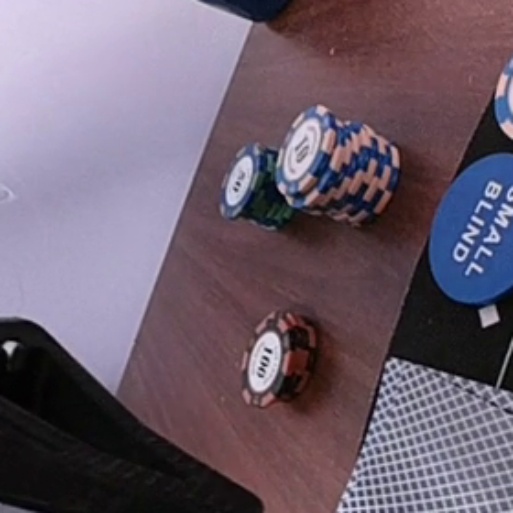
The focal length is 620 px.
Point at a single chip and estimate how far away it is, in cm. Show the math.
Pixel: (281, 354)
Edges: (265, 405), (295, 314)
Span in pixels = sqrt((295 - 265)^2 + (405 - 314)^2) = 96 px
Physical span ≈ 4.0 cm
Depth = focal length * physical span / span in pixels = 620 * 4.0 / 96 = 25.8 cm
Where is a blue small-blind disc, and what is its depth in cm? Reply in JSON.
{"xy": [493, 229], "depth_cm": 16.8}
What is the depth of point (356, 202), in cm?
23.2
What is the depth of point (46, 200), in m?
0.503
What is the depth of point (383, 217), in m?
0.233
